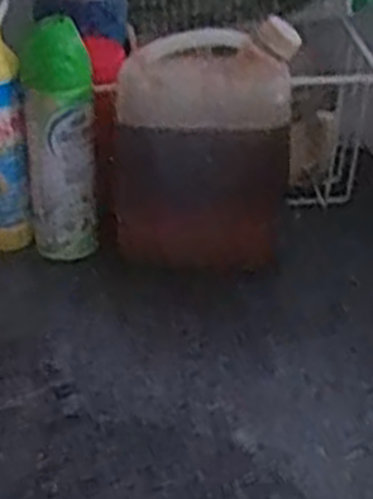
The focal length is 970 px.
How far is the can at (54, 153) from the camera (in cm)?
96.1
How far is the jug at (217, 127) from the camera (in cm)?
91.1
